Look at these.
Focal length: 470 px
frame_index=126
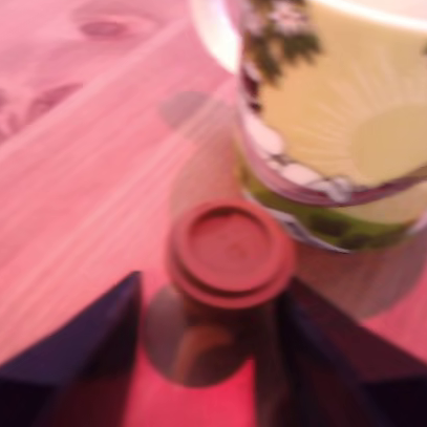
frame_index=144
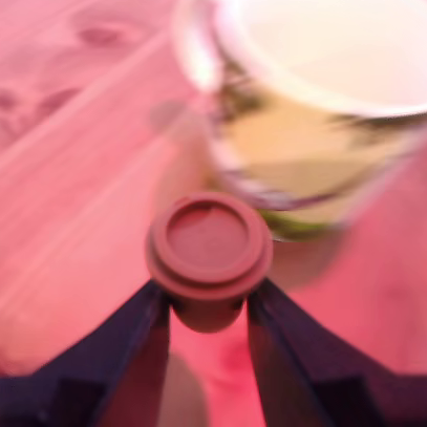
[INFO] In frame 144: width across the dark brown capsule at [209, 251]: 1.0in
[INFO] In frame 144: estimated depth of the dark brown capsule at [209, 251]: 3.9in
